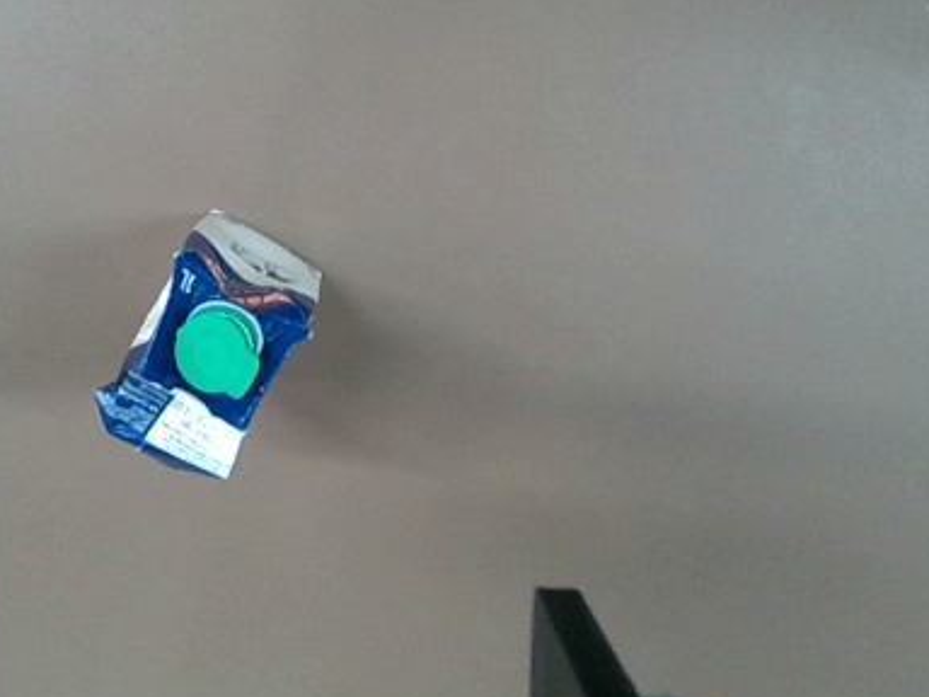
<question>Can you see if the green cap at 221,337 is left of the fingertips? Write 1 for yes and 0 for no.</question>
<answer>1</answer>
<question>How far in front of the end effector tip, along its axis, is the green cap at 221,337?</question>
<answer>The green cap at 221,337: 194 mm.</answer>
